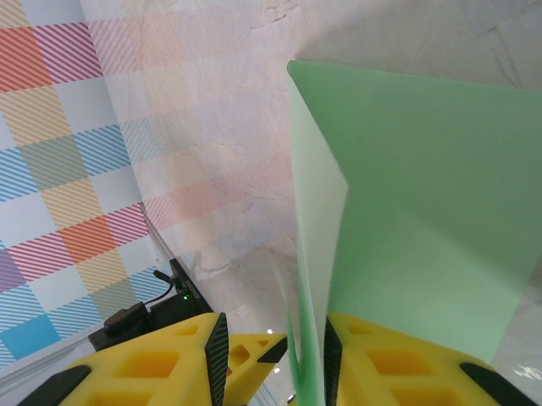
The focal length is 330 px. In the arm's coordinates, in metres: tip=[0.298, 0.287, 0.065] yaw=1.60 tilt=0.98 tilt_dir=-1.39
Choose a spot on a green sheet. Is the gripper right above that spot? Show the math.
Green sheet: pixel (428, 241)
Spot straight below the gripper: (388, 260)
Offset right in the picture ≈ 0.010 m
Offset up in the picture ≈ 0.015 m
Picture right, in the arm's axes = (cos(yaw), sin(yaw)) = (cos(1.60), sin(1.60)) = (-0.029, 1.000)
Picture up, in the arm's axes = (-sin(yaw), cos(yaw)) = (-1.000, -0.029)
Move = offset right × picture right + offset up × picture up = 0.010 × (-0.029, 1.000) + 0.015 × (-1.000, -0.029) = (-0.015, 0.010) m
Goal = tip + move = (0.298, 0.287) + (-0.015, 0.010) = (0.283, 0.297) m
Length of the move = √((-0.015)² + 0.010²) = 0.018 m
Lined up (within 0.02 m)? 0.018 < 0.02, so yes
